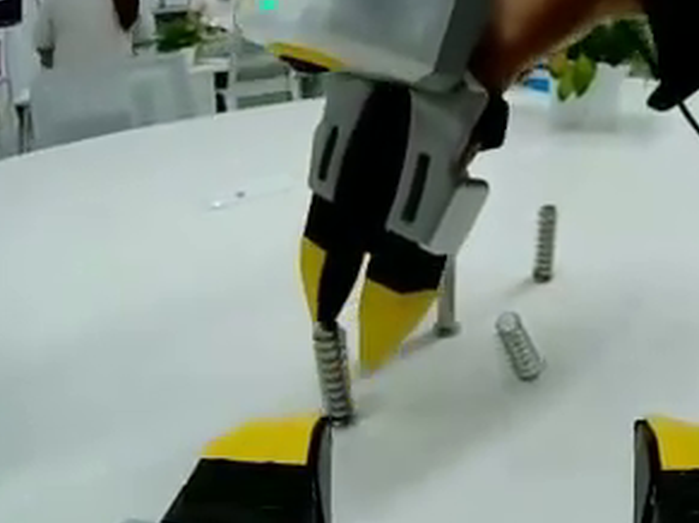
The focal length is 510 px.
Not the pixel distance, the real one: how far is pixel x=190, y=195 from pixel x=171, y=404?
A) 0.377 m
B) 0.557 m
A
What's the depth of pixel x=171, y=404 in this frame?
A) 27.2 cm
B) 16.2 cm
A
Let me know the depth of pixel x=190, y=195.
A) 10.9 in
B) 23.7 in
B
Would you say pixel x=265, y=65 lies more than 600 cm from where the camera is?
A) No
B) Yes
A
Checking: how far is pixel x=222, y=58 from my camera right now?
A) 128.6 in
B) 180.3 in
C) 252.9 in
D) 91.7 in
A
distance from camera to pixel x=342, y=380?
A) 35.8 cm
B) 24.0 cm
B
